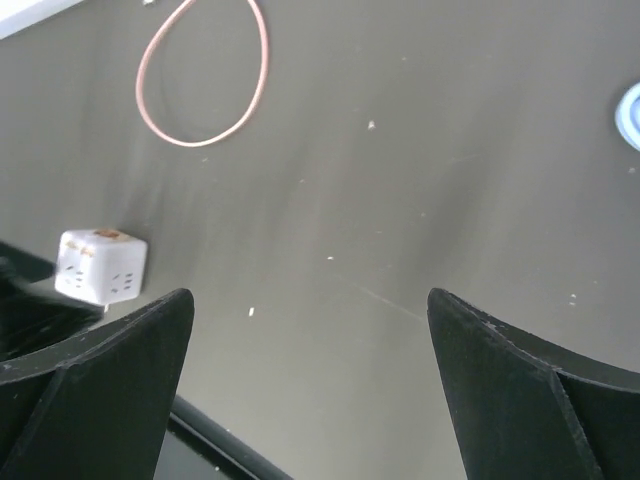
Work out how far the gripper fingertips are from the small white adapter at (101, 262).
11 in

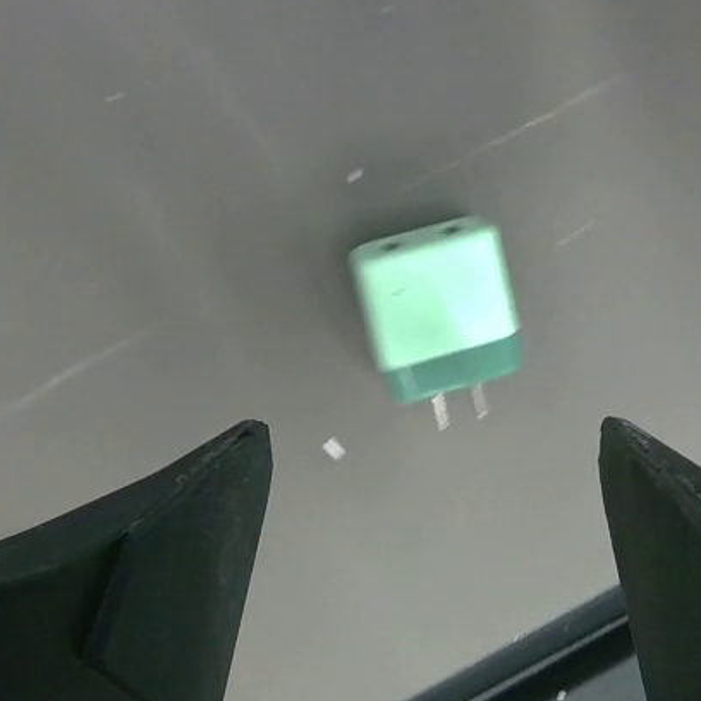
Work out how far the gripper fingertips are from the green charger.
2 in

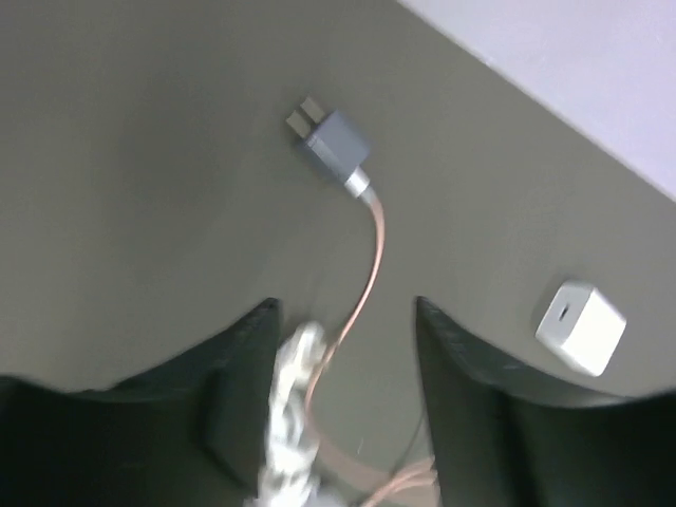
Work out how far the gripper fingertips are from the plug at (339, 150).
5 in

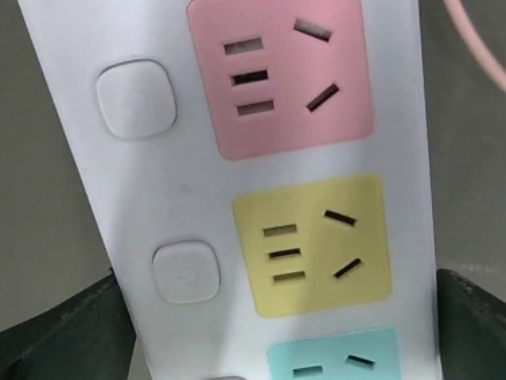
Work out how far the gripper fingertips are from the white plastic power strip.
2 in

